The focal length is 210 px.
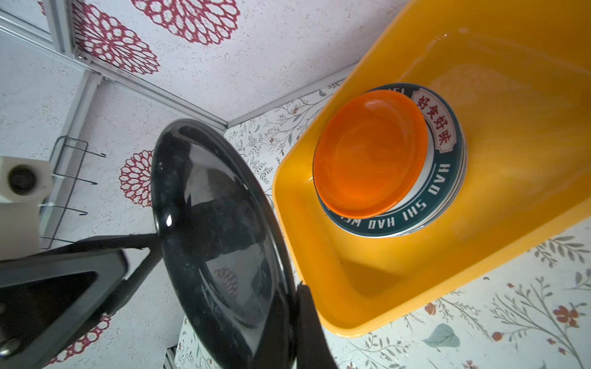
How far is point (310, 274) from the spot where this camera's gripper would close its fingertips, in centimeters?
19.6

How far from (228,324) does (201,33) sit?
0.481 metres

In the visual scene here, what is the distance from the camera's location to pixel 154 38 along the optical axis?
44.6cm

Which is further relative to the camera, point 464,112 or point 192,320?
point 464,112

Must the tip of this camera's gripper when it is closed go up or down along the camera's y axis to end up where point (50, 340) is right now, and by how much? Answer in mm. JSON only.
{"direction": "down", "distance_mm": 36}

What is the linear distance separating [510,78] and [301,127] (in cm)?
31.7

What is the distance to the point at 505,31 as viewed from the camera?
0.713 ft

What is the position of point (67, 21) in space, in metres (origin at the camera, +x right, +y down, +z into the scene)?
(-0.446, -0.293, 0.405)

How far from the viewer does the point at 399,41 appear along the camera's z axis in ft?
0.885

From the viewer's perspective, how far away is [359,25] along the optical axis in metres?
0.345

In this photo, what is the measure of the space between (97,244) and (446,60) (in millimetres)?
421

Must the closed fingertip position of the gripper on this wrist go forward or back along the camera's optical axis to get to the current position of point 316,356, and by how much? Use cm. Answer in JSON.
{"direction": "back", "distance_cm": 3.6}

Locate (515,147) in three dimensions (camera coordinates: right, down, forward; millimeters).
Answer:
(221, -30, 206)

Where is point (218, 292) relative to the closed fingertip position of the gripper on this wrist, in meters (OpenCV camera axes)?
(-0.053, 0.026, 0.054)

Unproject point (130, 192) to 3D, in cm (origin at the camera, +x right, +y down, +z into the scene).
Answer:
(-48.6, 3.7, 61.1)

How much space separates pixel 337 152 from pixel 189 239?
0.699 ft

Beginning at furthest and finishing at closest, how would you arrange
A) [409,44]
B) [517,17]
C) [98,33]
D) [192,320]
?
[98,33], [409,44], [517,17], [192,320]

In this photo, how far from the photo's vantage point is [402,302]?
7.42 inches

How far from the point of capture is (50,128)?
501 mm

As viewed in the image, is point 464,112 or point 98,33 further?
point 98,33

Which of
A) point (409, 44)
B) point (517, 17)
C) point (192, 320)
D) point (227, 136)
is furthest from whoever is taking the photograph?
point (227, 136)

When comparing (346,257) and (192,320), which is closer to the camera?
(192,320)

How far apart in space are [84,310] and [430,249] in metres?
0.305

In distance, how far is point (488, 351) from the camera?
0.190 m

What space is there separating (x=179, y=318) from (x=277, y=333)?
83.1cm

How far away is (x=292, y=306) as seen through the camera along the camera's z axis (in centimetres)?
7.7

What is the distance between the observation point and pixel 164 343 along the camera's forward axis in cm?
66.3
